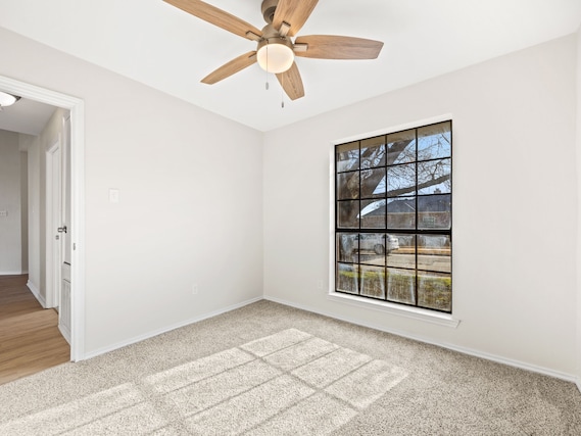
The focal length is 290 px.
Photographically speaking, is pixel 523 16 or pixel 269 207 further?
pixel 269 207

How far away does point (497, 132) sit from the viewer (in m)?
2.40

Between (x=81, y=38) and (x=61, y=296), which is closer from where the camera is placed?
(x=81, y=38)

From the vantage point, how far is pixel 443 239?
9.10ft

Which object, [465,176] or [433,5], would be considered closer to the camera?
[433,5]

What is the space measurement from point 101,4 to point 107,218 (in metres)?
1.58

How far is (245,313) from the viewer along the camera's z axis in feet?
11.5

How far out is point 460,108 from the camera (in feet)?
8.47

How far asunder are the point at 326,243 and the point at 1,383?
3.02 meters

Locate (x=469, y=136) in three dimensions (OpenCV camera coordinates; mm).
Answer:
(1518, -698, 2536)

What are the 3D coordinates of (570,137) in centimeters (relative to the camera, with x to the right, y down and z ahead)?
(197, -57, 213)

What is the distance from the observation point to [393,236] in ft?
10.1

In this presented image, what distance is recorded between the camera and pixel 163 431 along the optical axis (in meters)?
1.54

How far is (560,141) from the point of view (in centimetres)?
216

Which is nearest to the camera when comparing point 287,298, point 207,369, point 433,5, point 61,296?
point 433,5

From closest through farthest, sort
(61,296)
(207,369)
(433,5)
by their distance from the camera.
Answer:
1. (433,5)
2. (207,369)
3. (61,296)

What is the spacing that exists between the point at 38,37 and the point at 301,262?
10.6 ft

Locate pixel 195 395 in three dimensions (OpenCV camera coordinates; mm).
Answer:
(-625, 1163, 1863)

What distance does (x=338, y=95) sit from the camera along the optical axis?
3049mm

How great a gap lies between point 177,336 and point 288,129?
2.80 meters

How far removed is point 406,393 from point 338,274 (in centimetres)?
167

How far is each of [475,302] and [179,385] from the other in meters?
2.43

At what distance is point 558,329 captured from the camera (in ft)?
7.12
